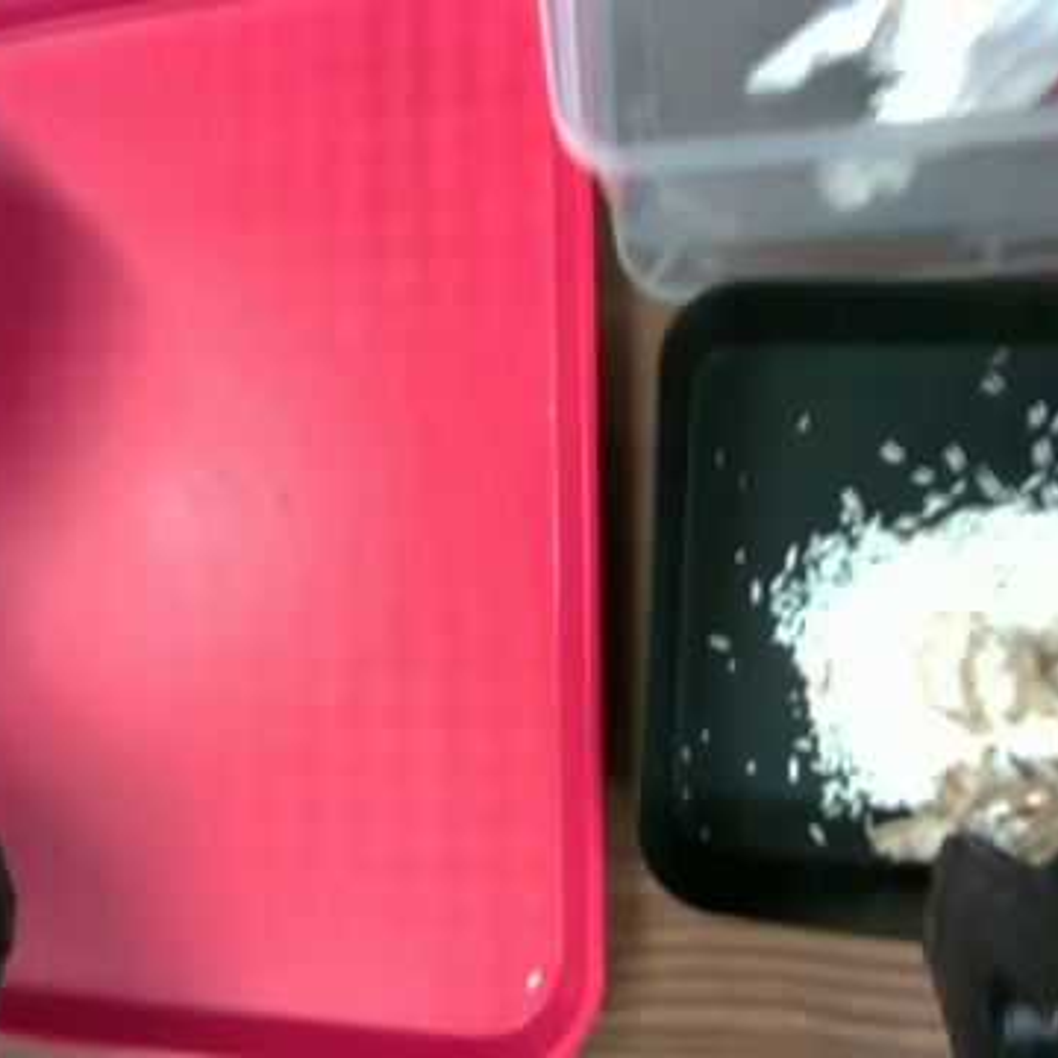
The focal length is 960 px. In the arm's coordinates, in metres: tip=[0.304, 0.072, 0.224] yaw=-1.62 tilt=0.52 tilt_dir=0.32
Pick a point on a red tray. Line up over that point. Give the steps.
Red tray: pixel (224, 645)
Spot straight below the gripper: (611, 668)
Offset right in the image: about -0.142 m
Offset up in the image: about 0.004 m
Image right, in the arm's axes = (cos(yaw), sin(yaw)) = (cos(-1.62), sin(-1.62)) = (-0.049, -0.999)
Image up, in the arm's axes = (-sin(yaw), cos(yaw)) = (0.999, -0.049)
Move = offset right * image right + offset up * image up = -0.142 * (-0.049, -0.999) + 0.004 * (0.999, -0.049) = (0.011, 0.142) m
Target = tip + move = (0.304, 0.072) + (0.011, 0.142) = (0.315, 0.214) m
Distance to move = sqrt(0.011^2 + 0.142^2) = 0.142 m
Already lined up (within 0.02 m)? 0.142 >= 0.02, so no
